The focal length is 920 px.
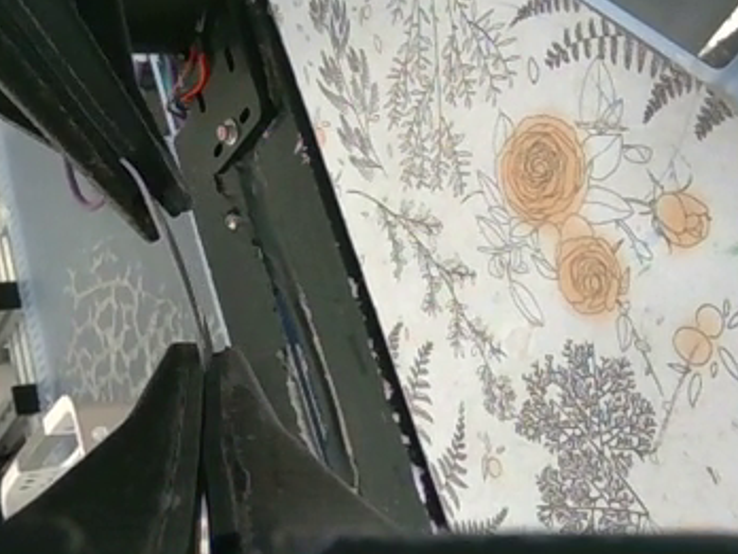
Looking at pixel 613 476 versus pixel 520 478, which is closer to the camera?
pixel 613 476

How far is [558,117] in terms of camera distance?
1.090 feet

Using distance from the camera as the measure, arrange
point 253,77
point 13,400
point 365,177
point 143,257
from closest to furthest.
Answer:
point 365,177 < point 253,77 < point 143,257 < point 13,400

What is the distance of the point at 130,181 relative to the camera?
6.04 inches

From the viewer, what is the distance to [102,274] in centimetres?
68.7

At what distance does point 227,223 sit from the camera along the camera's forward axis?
1.683 feet

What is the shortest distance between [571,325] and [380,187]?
115 mm

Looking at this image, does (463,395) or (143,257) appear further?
(143,257)

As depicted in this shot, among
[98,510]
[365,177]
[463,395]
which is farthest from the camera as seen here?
[365,177]

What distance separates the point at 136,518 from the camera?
0.075 metres

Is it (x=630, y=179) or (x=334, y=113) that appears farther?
(x=334, y=113)

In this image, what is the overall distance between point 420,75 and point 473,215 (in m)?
0.065

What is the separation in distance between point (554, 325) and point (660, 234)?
5.4cm

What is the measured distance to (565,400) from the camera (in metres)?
0.342

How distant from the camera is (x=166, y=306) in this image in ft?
1.953

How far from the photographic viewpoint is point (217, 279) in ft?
1.750

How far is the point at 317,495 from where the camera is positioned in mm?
84

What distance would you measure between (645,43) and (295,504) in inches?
9.17

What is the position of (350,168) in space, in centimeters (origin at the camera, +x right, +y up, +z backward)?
(-1.0, 5.0, -42.8)

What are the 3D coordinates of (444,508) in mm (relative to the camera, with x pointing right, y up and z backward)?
(29, -96, -398)

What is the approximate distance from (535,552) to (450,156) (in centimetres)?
34.7

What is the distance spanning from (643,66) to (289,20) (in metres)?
0.208

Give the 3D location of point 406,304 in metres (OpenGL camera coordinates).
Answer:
(0.014, -0.012, -0.405)
